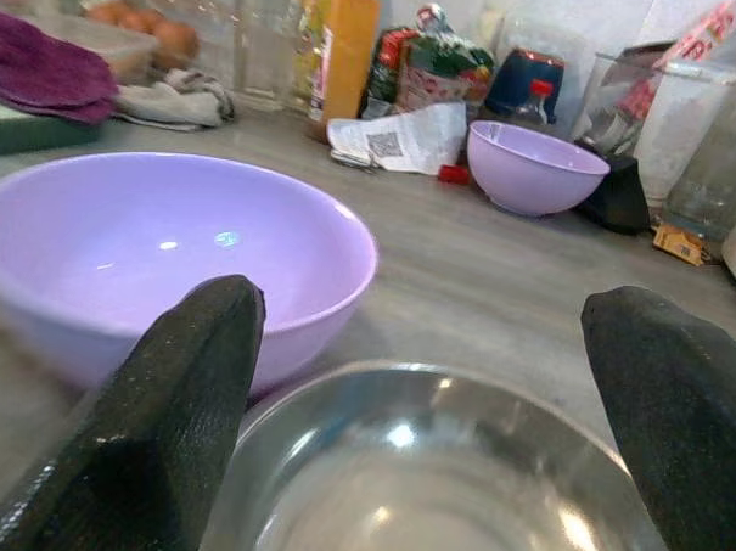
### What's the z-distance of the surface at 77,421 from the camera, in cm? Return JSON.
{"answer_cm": 5.7}

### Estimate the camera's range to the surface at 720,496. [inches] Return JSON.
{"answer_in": 2.4}

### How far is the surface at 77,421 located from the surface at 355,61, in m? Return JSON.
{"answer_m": 0.533}

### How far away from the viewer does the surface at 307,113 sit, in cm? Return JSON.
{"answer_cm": 65.7}

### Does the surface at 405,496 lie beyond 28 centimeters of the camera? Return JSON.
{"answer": false}

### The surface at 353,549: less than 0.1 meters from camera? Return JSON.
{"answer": false}

